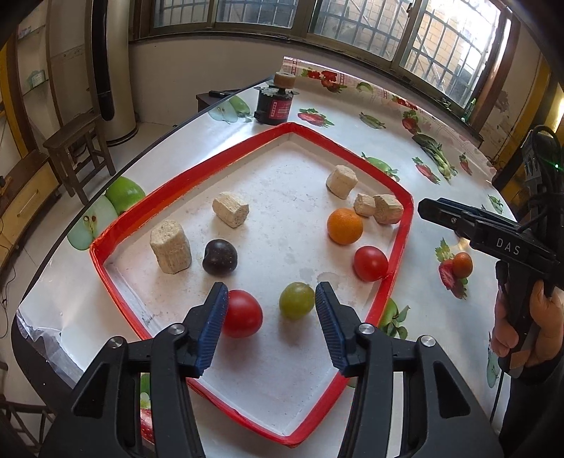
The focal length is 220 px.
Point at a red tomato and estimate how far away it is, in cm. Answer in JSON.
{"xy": [243, 317], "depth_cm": 12.7}
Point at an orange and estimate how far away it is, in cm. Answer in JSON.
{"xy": [343, 223], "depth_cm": 18.8}
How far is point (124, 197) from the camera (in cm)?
17.9
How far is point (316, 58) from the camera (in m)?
0.968
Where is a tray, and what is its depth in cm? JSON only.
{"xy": [275, 381], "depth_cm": 12.7}
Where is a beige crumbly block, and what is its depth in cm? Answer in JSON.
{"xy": [169, 242], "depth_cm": 13.7}
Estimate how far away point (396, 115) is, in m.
0.503
